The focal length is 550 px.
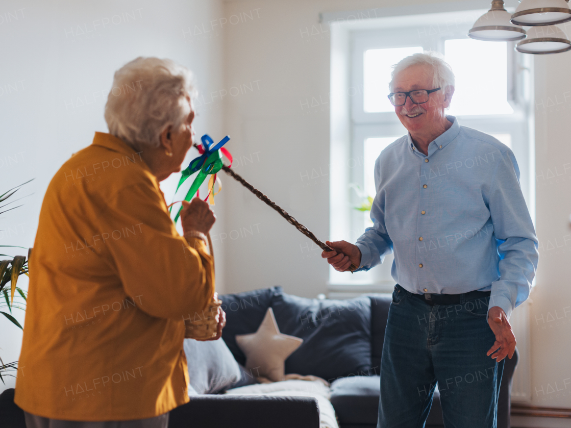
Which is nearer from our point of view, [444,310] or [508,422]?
[444,310]

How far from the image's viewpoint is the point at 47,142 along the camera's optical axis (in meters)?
2.27

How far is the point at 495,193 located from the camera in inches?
60.7

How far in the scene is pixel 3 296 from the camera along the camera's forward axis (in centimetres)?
201

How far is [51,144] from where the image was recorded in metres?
2.29

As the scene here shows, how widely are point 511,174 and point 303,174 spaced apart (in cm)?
233

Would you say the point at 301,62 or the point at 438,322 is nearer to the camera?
the point at 438,322

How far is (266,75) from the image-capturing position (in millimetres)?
3906

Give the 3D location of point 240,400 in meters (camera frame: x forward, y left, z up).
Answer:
(1.89, 0.16, -0.64)

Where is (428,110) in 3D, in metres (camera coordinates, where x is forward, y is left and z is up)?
(1.64, -0.43, 0.31)

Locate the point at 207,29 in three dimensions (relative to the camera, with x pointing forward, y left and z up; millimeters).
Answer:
(3738, 529, 1250)

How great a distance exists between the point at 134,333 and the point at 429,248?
2.91 feet

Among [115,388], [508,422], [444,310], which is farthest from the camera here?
[508,422]

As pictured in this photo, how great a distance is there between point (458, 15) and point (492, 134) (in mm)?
832

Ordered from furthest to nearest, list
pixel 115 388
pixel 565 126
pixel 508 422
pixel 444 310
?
pixel 565 126
pixel 508 422
pixel 444 310
pixel 115 388

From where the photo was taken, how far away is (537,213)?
134 inches

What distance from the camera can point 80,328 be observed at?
1072 mm

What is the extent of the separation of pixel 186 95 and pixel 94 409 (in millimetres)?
659

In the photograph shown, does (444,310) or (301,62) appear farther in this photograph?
(301,62)

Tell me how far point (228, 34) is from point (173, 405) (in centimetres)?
331

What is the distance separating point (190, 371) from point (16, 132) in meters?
1.28

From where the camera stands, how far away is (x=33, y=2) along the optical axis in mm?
2184

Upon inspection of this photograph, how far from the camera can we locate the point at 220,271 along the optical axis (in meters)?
3.90
